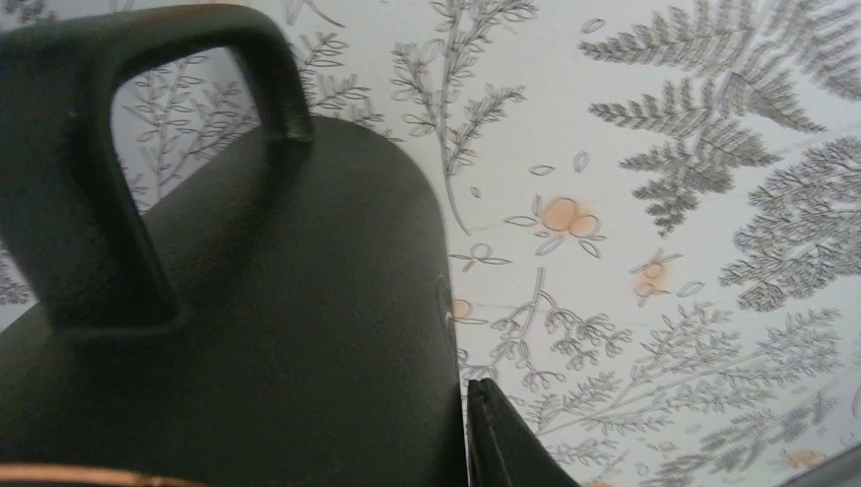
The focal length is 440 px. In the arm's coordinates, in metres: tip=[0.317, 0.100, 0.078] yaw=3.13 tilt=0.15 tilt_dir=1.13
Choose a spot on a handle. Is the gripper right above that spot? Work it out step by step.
Handle: at (73, 230)
Where the gripper would land: (452, 232)
Offset right in the picture ≈ -0.040 m
Offset up in the picture ≈ 0.057 m
Picture right, in the arm's axes = (cos(yaw), sin(yaw)) = (cos(3.13), sin(3.13)) = (-1.000, 0.012)
Picture up, in the arm's axes = (-sin(yaw), cos(yaw)) = (-0.012, -1.000)
Move = offset right × picture right + offset up × picture up = -0.040 × (-1.000, 0.012) + 0.057 × (-0.012, -1.000) = (0.039, -0.057) m
New position = tip + move = (0.317, 0.100) + (0.039, -0.057) = (0.356, 0.043) m
Distance to move = √(0.039² + (-0.057)²) = 0.069 m
Lined up (within 0.02 m)? 0.069 ≥ 0.02, so no
